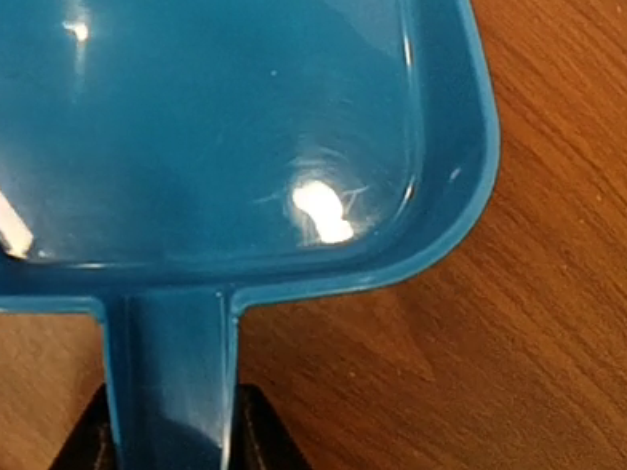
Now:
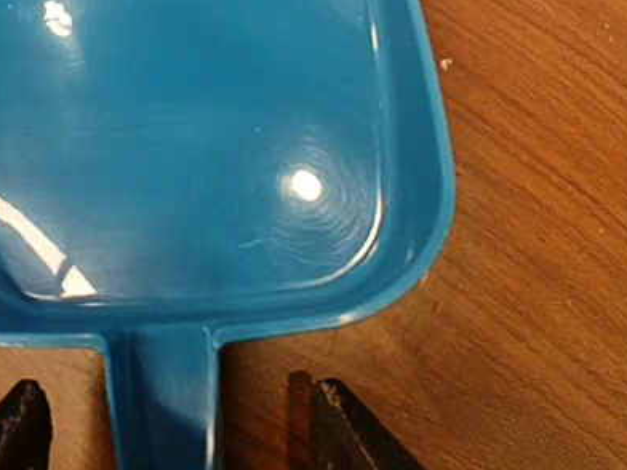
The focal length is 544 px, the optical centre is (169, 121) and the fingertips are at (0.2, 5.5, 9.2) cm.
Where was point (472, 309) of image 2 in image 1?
[471, 266]
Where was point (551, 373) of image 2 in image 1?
[541, 337]
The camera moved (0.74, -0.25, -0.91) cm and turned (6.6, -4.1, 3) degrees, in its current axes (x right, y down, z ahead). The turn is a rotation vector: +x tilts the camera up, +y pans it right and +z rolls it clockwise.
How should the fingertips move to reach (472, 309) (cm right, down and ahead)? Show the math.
Same point in image 1: (471, 266)
Lens distortion: large, but it has little effect on this depth
Without the rotation = (471, 266) rotated by (-6.6, 4.1, -3) degrees = (547, 325)
Shift in x = 547 − 472 = 75 px
Pixels from centre = 547 − 169 = 378 px
Depth = (focal length × move right − pixels from centre × move ahead) ÷ shift = (544 × 0.74 − 378 × (-0.91)) ÷ 75 = (402.56 − (-343.98)) ÷ 75 = 746.54 ÷ 75 = 10.0 cm
Right of the camera ≈ 6.5 cm
Down from the camera ≈ 4.0 cm
From the fingertips = (right, down, depth) − fingertips = (6.5, 4.0, 10.0) − (0.2, 5.5, 9.2) = (6.3, -1.5, 0.8) cm
Would the fingertips close on that exact spot? no
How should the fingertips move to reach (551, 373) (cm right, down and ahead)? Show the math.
Same point in image 1: (541, 337)
Lens distortion: large, but it has little effect on this depth
Without the rotation = (541, 337) rotated by (-6.6, 4.1, -3) degrees = (638, 405)
Shift in x = 638 − 551 = 87 px
Pixels from centre = 638 − 169 = 469 px
Depth = (focal length × move right − pixels from centre × move ahead) ÷ shift = (544 × 0.74 − 469 × (-0.91)) ÷ 87 = (402.56 − (-426.79)) ÷ 87 = 829.35 ÷ 87 = 9.5 cm
Right of the camera ≈ 8.9 cm
Down from the camera ≈ 5.9 cm
From the fingertips = (right, down, depth) − fingertips = (8.9, 5.9, 9.5) − (0.2, 5.5, 9.2) = (8.7, 0.4, 0.3) cm
Would the fingertips close on that exact spot? no
